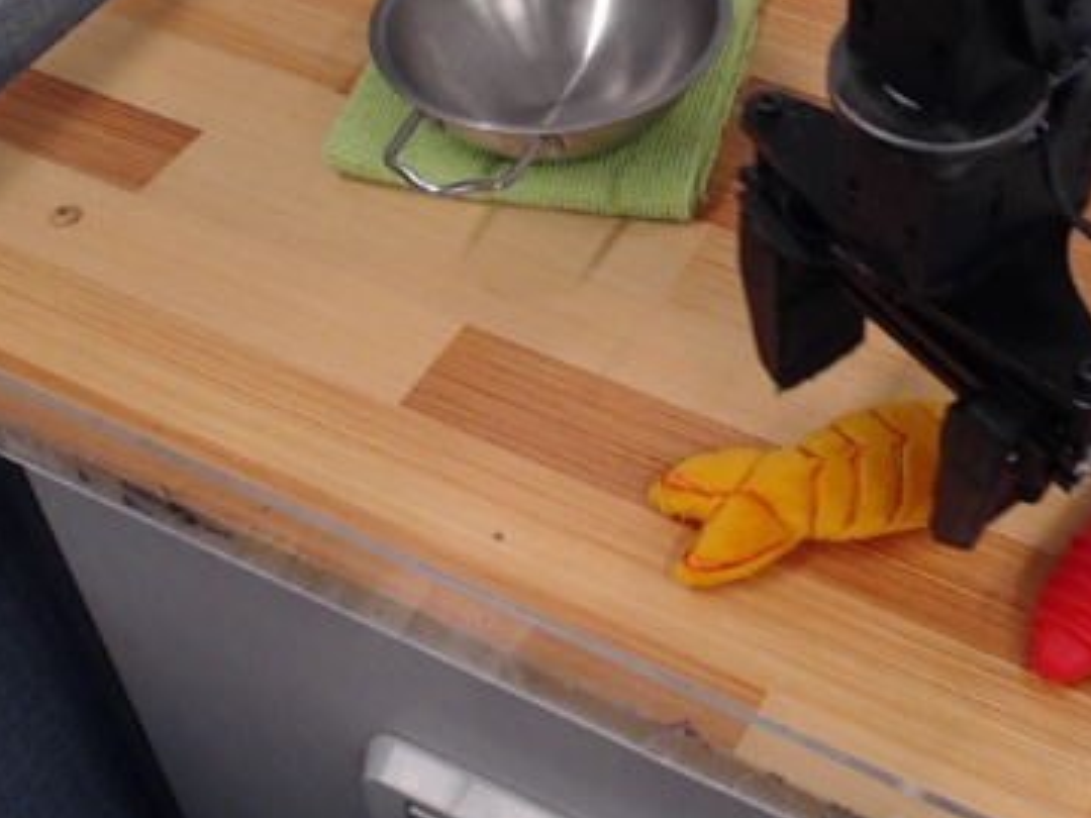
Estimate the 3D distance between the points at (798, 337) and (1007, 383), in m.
0.070
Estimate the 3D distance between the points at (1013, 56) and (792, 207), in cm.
8.4
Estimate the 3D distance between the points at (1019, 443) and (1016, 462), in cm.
0.6
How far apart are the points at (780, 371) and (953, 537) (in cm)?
5.6
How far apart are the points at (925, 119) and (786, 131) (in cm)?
6.6
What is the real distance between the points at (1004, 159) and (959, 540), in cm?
9.1
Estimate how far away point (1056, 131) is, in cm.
34.0
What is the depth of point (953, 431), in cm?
35.9
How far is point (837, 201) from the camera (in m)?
0.357
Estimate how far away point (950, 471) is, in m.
0.368
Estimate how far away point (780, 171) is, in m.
0.388
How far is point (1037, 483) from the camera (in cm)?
39.0
